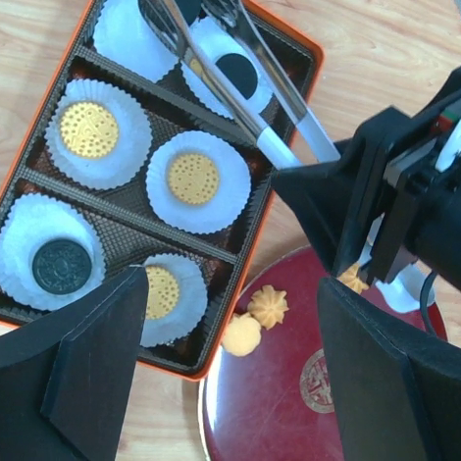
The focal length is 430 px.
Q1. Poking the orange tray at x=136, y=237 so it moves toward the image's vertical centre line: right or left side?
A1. left

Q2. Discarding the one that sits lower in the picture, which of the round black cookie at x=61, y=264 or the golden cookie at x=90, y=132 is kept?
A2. the golden cookie

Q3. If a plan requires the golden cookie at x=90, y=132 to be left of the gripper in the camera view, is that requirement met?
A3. yes

